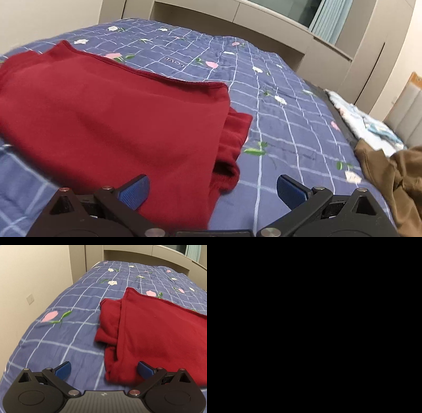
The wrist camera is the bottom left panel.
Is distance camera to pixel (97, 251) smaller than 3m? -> yes
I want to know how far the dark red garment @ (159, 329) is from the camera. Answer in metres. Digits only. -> 0.192
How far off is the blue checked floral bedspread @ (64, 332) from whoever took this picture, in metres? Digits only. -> 0.210
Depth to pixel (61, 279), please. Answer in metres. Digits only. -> 1.335
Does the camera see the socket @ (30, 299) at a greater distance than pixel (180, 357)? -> yes
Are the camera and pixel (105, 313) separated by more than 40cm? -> no
